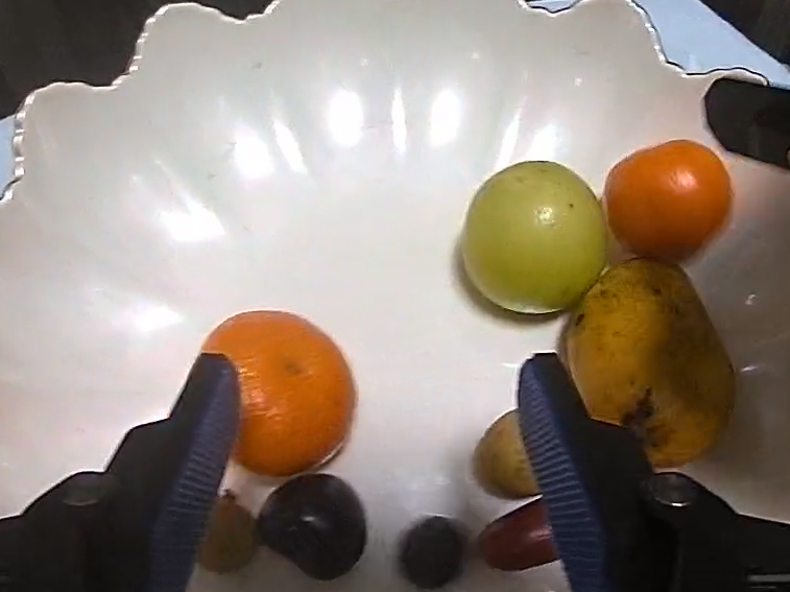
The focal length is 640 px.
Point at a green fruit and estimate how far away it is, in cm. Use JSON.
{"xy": [532, 236], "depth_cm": 18.6}
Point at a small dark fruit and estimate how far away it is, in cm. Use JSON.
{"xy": [433, 551], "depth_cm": 15.4}
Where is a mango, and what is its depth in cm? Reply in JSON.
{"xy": [652, 372], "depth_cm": 15.8}
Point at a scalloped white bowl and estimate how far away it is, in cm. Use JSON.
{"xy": [198, 163], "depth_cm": 23.3}
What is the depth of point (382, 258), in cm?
23.1
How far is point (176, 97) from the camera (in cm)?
22.9
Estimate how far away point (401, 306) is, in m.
0.217
